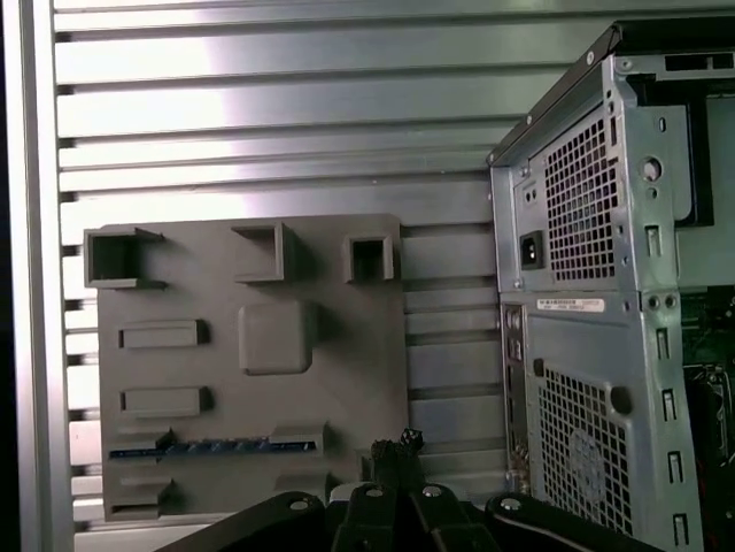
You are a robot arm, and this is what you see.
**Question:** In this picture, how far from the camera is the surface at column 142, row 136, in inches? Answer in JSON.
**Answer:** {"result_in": 13}

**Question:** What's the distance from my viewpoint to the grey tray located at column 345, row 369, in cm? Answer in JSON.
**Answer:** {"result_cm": 33}

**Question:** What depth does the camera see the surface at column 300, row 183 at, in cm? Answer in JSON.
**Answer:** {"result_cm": 34}

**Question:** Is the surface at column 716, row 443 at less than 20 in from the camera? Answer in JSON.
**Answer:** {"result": true}

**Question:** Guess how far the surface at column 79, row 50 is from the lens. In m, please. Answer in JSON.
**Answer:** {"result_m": 0.34}

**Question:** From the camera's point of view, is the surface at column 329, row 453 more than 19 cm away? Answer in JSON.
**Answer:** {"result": true}

